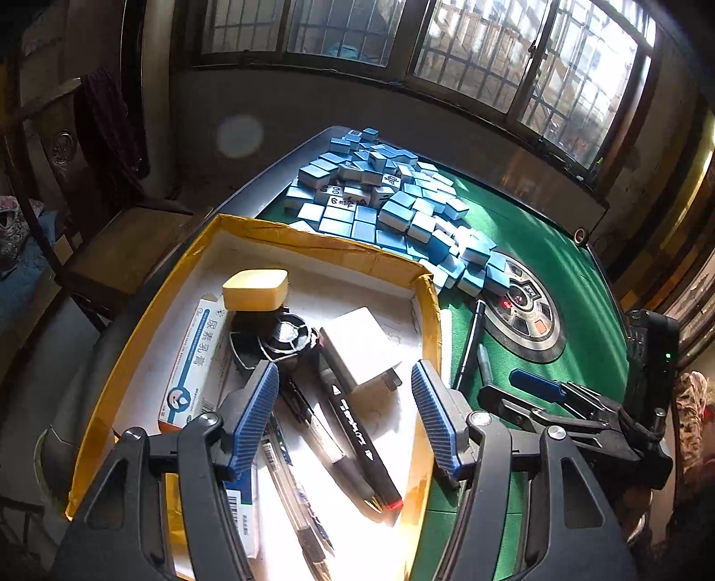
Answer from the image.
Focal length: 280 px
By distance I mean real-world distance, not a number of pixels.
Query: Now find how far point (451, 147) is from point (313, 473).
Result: Close to 1426 millimetres.
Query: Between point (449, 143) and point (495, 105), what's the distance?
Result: Looks like 422 millimetres.
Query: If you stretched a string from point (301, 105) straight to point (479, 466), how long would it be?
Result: Roughly 1523 millimetres.
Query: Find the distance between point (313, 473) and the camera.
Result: Depth: 167 millimetres.
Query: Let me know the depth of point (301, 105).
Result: Somewhere near 1163 millimetres.
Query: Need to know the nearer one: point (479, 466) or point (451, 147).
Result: Point (479, 466) is closest.
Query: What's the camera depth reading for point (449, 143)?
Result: I'd estimate 1146 millimetres.
